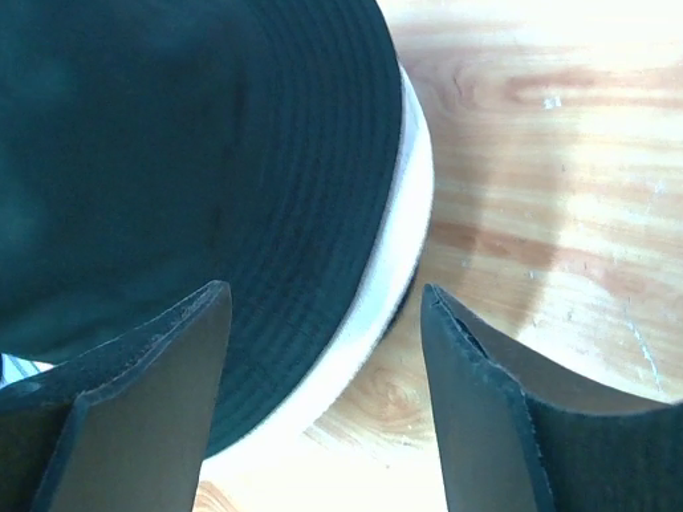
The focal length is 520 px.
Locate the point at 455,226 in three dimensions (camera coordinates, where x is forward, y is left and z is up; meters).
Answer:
(0.305, -0.068, 0.018)

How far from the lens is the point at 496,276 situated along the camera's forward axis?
0.926 feet

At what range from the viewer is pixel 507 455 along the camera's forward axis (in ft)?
0.24

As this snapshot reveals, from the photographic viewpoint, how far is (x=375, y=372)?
31.7 cm

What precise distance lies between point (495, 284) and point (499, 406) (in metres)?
0.21

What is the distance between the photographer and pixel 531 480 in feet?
0.21

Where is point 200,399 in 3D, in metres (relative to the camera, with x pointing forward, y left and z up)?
(0.123, 0.033, -0.034)

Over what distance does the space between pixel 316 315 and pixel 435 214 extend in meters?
0.14

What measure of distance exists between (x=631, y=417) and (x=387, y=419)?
27.4cm

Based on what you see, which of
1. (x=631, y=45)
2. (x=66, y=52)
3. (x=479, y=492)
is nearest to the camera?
(x=479, y=492)

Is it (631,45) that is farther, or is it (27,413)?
(631,45)

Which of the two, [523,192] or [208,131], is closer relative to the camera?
[208,131]

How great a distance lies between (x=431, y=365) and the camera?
0.14 meters

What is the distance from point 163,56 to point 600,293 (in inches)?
8.58

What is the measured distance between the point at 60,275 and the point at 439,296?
0.13 m

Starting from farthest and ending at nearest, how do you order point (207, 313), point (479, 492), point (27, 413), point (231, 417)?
1. point (231, 417)
2. point (207, 313)
3. point (479, 492)
4. point (27, 413)

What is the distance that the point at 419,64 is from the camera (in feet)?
1.15

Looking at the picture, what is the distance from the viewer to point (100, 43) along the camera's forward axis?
16.0cm

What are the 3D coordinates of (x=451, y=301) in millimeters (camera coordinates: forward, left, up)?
(128, -27, -11)

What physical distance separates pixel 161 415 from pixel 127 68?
0.12 meters

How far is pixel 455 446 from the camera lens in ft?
0.35

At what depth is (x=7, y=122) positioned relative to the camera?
0.15 meters
